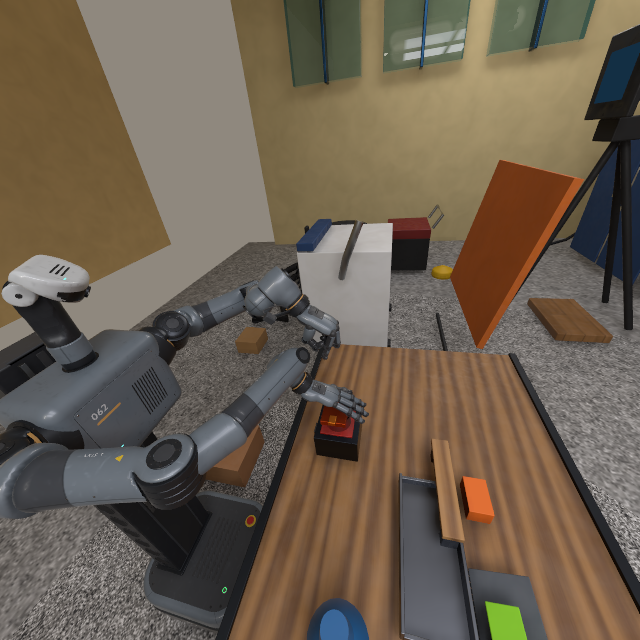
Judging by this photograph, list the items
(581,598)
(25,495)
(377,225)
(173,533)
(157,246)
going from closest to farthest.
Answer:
1. (25,495)
2. (581,598)
3. (173,533)
4. (377,225)
5. (157,246)

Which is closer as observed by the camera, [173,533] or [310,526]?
[310,526]

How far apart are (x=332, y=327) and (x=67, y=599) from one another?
1.86 metres

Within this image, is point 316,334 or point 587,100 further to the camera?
point 587,100

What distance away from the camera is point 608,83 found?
1910 millimetres

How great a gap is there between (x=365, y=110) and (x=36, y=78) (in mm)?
4744

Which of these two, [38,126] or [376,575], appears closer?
[376,575]

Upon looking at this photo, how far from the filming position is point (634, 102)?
172.8cm

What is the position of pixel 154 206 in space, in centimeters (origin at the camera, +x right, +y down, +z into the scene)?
(-358.7, -246.0, 597.7)

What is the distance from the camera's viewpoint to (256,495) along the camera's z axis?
1.59 meters

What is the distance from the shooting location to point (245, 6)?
12.550ft

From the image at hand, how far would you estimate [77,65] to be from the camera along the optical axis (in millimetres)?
4428

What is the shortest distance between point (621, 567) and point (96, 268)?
21.048ft

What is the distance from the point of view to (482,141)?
4.05 metres

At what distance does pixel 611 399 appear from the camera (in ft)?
6.22

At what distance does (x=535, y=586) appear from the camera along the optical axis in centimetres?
57.6

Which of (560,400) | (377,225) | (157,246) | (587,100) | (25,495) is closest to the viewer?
(25,495)

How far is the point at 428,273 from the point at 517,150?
2.28 meters

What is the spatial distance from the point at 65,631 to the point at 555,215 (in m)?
2.89

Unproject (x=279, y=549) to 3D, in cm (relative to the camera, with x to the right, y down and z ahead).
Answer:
(-9.8, 55.7, 67.0)

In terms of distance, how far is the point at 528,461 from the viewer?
2.583 ft

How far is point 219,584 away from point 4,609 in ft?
3.67

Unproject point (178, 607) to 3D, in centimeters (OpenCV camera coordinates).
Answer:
(-53.5, 108.8, 104.3)
